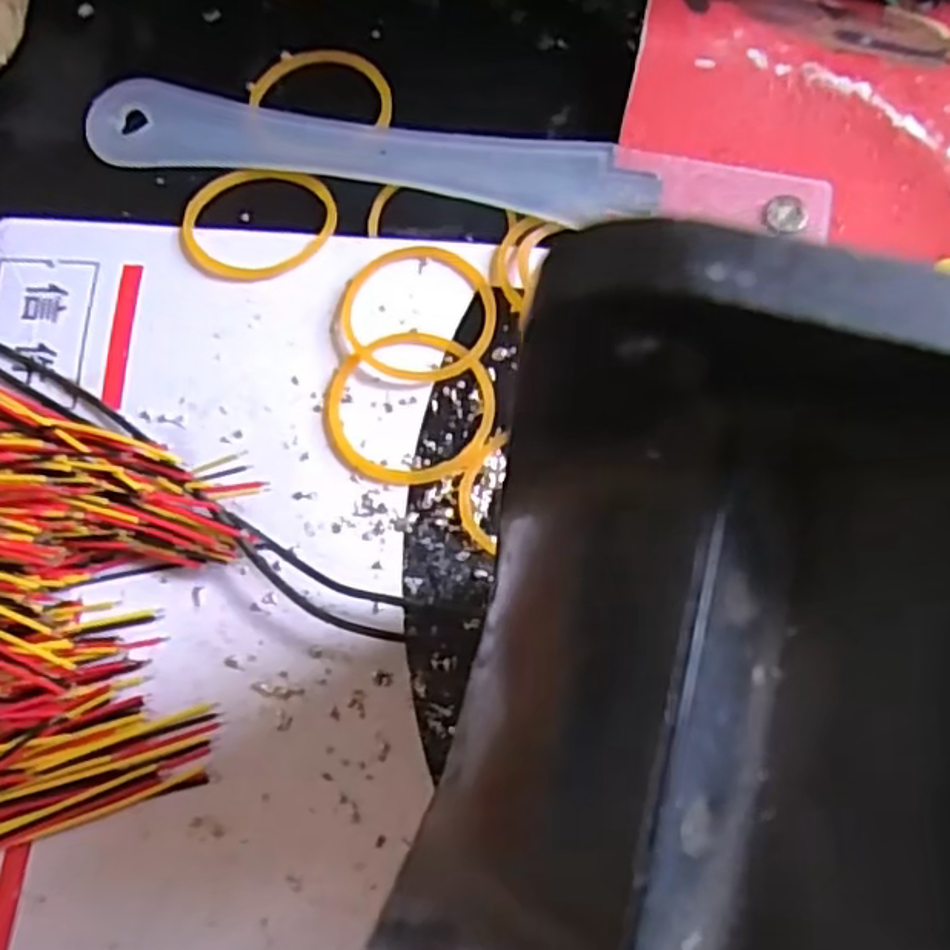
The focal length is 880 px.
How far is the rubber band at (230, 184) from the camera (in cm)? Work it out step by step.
Opposite edges: (179, 227), (336, 227)
Physical size ~ 3.2 cm
Size in pixels = 336 - 179 = 157 px
Depth = focal length * physical size / size in pixels = 880 * 3.2 / 157 = 17.9 cm
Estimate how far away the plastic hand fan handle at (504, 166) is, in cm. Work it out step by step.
Opposite edges: (84, 119), (829, 218)
Physical size ~ 15.4 cm
Size in pixels = sqrt((829 - 84)**2 + (218 - 119)**2) = 752 px
Depth = focal length * physical size / size in pixels = 880 * 15.4 / 752 = 18.0 cm
